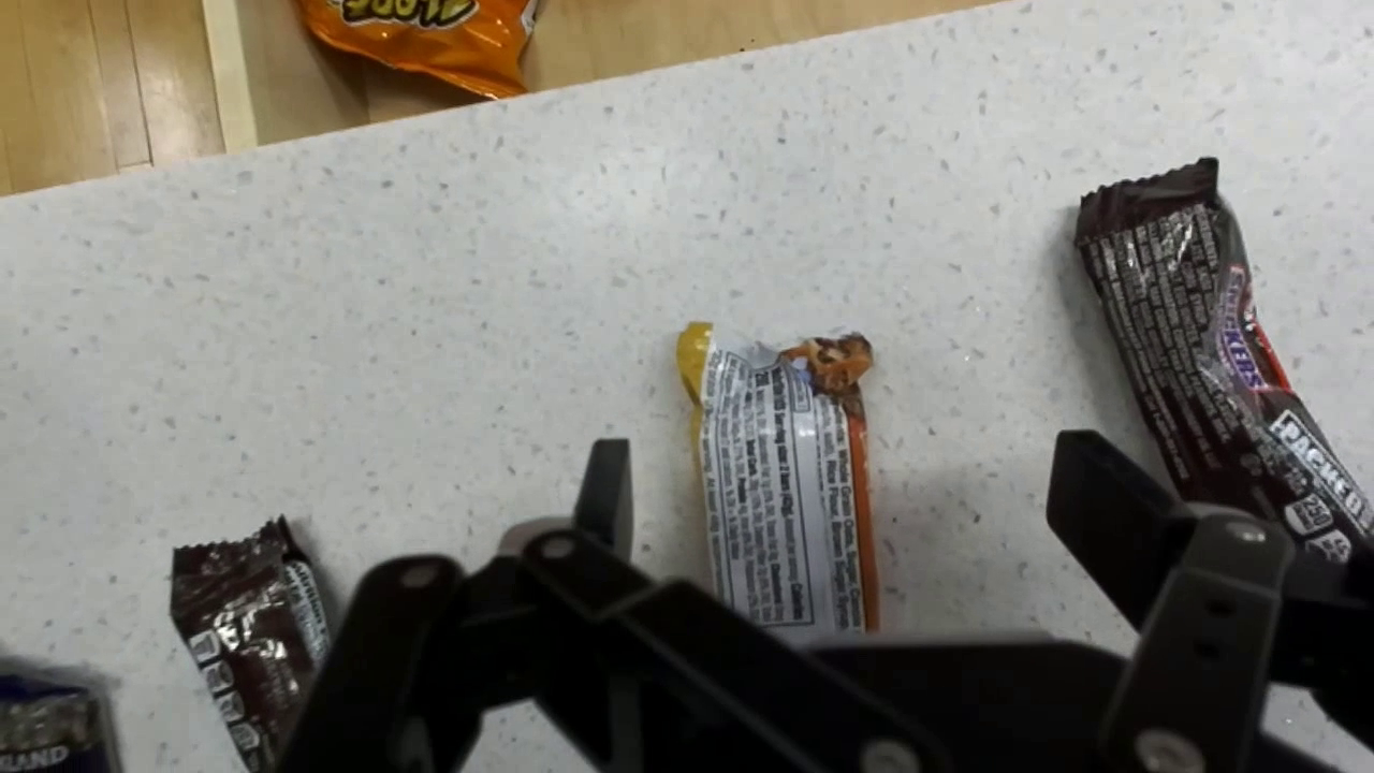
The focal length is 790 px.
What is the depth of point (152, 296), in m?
0.228
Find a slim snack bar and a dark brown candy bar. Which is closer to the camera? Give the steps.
Slim snack bar: pixel (779, 431), depth ≈ 19.8 cm
Dark brown candy bar: pixel (1161, 248), depth ≈ 17.5 cm
Comparison: 17.5 < 19.8
Answer: dark brown candy bar
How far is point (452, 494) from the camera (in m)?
0.221
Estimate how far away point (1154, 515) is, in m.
0.126
